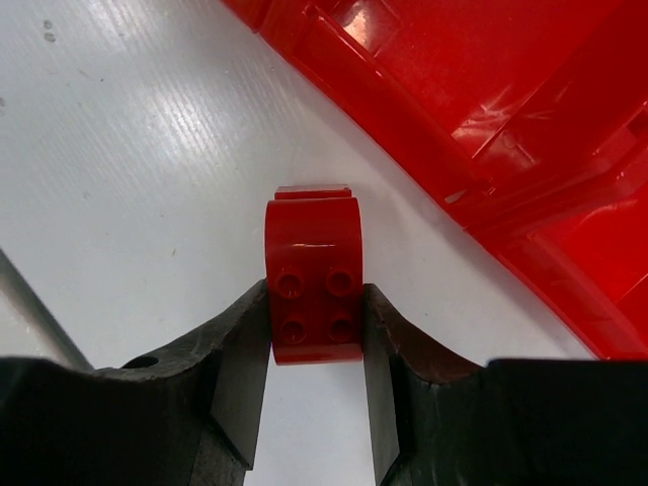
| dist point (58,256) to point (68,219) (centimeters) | 2.1 |
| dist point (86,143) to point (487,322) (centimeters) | 22.6 |
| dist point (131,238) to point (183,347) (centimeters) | 13.7 |
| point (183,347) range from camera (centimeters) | 8.5 |
